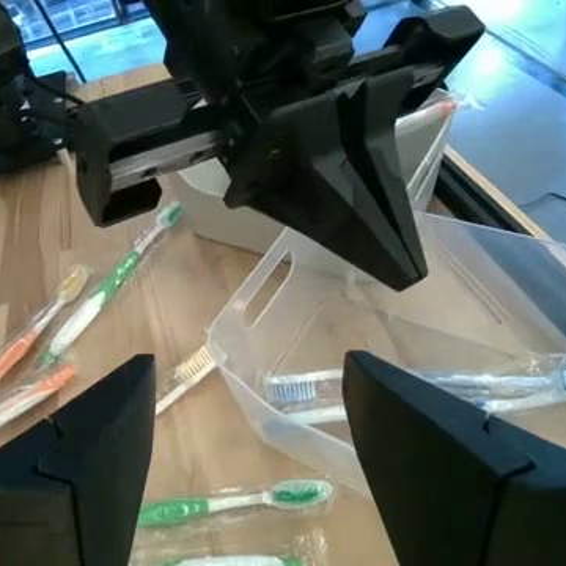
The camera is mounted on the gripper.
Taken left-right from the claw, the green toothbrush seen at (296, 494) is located 34 mm to the right.
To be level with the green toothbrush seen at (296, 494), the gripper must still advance 111 mm.
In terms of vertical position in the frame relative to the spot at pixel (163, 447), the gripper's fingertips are further up.
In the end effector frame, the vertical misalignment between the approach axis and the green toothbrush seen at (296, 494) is 139 mm down.
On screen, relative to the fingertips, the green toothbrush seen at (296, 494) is lower.
